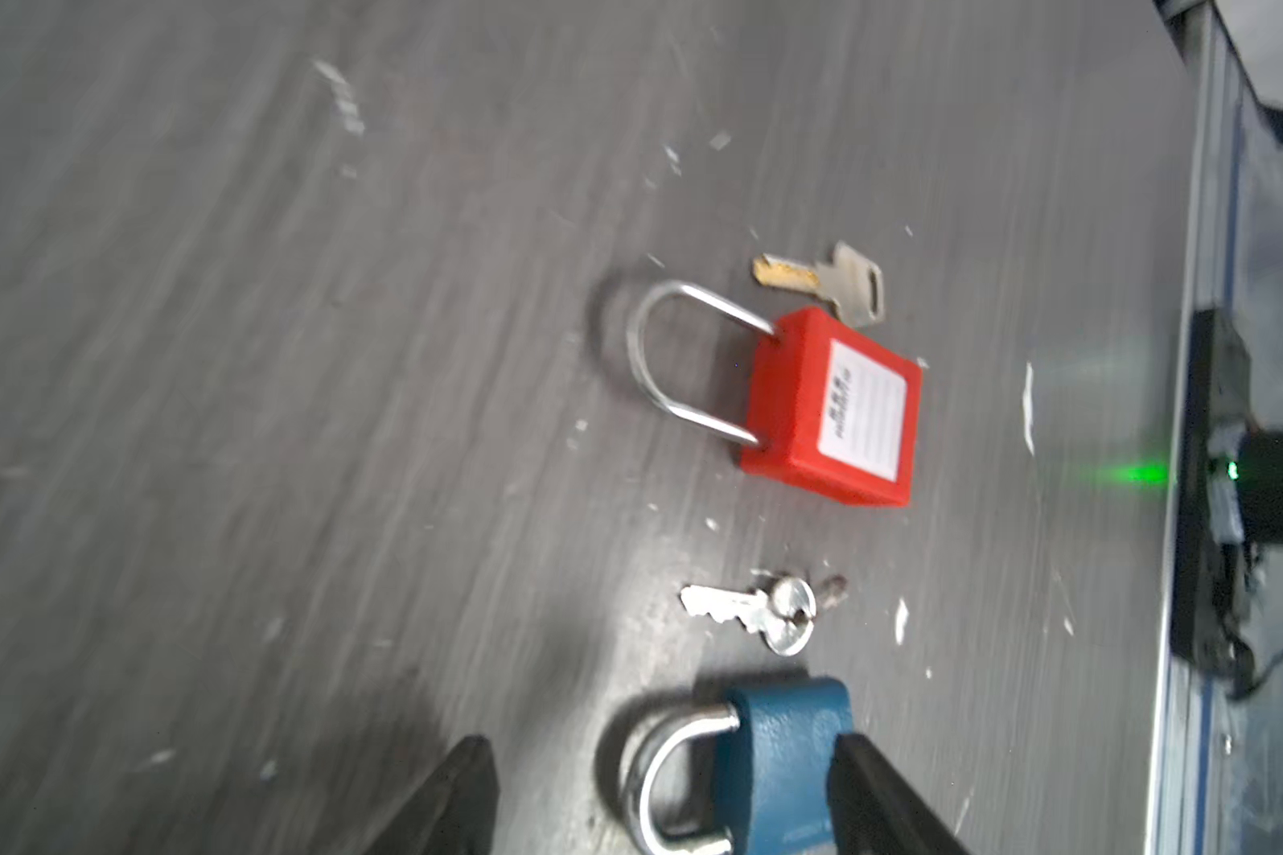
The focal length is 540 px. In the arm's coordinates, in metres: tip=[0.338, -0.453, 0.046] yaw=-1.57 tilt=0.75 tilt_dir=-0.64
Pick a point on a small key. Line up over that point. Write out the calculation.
Small key: at (746, 610)
Where the gripper would land: (592, 724)
Gap right in the picture: about 0.042 m
Gap up in the picture: about 0.020 m
Picture right, in the arm's axes = (cos(yaw), sin(yaw)) = (cos(-1.57), sin(-1.57)) = (0.001, -1.000)
Picture up, in the arm's axes = (-sin(yaw), cos(yaw)) = (1.000, 0.001)
Move = gap right * picture right + gap up * picture up = 0.042 * (0.001, -1.000) + 0.020 * (1.000, 0.001) = (0.020, -0.042) m
Target = tip + move = (0.338, -0.453) + (0.020, -0.042) = (0.358, -0.495) m
Distance to move = sqrt(0.020^2 + (-0.042)^2) = 0.047 m
Lined up before moving (within 0.02 m)? 0.047 >= 0.02, so no
